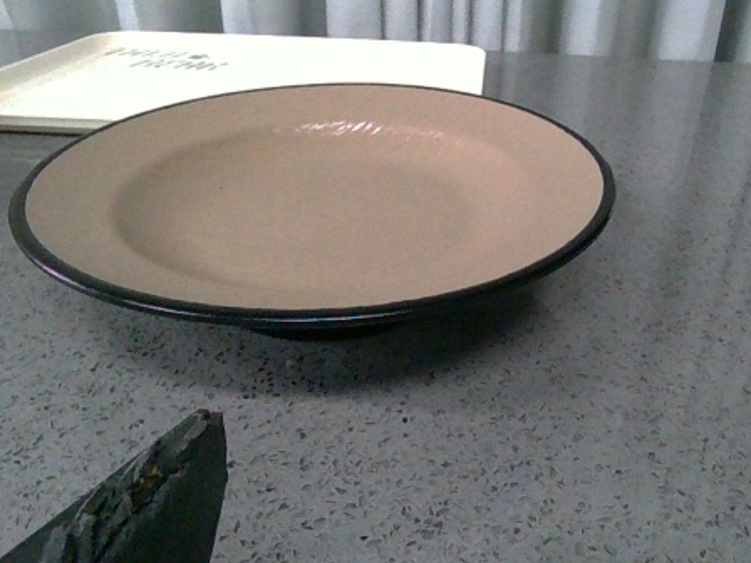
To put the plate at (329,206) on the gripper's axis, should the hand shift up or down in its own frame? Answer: It's down.
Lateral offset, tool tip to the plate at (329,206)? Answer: Maybe 0.05 m left.
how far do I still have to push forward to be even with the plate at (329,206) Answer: About 0.20 m, forward only.
